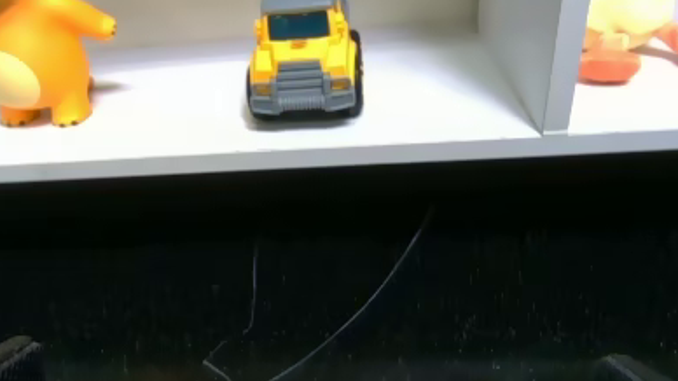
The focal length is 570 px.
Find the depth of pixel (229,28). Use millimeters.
Around 469 mm.
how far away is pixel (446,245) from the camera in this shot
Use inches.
The depth is 15 in.
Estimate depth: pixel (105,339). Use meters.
It's about 0.31 m away.
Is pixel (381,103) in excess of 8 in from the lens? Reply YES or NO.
YES.
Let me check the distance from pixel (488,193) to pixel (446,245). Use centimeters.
Close to 7 cm.
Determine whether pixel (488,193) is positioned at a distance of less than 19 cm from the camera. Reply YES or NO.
NO.
